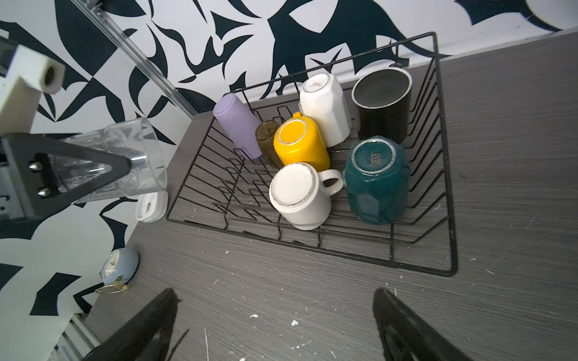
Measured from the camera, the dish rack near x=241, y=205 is 45 centimetres away.
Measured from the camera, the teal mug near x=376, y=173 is 22 centimetres away.
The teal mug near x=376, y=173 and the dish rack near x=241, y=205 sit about 29 centimetres from each other.
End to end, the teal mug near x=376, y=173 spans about 12 centimetres.
